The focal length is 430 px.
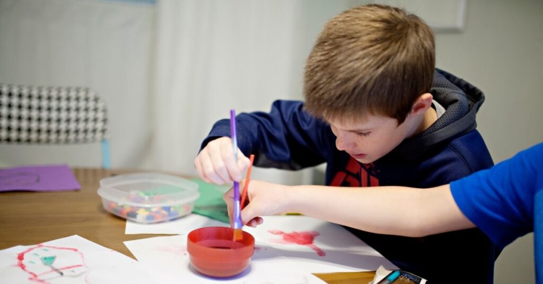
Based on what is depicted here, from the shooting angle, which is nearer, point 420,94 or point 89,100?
point 420,94

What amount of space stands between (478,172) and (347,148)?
216 millimetres

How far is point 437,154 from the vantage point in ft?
2.51

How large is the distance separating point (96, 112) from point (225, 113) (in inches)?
19.0

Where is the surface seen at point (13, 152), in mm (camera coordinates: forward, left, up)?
(1722, 1028, -43)

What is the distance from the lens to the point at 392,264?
72 cm

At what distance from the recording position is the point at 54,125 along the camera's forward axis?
1458mm

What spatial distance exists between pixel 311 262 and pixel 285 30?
1169 millimetres

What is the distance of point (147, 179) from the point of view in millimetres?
1013

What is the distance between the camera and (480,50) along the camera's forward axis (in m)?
1.26

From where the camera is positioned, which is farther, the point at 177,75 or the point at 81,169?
the point at 177,75

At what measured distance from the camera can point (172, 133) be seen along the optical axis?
1743mm

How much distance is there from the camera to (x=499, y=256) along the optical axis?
125cm

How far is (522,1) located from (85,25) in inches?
60.6

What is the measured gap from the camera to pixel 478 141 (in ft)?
2.61

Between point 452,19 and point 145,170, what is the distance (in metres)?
1.02

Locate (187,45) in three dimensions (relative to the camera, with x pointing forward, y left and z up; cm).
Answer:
(167, 33, 37)

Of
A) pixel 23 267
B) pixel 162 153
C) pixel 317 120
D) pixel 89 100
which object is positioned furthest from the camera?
pixel 162 153

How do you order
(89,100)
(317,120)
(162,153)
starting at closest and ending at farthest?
1. (317,120)
2. (89,100)
3. (162,153)

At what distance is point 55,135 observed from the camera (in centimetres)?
147

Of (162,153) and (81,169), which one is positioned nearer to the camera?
(81,169)

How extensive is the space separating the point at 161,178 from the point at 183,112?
749mm

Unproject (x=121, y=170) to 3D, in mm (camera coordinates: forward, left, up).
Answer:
(1216, 423, -81)
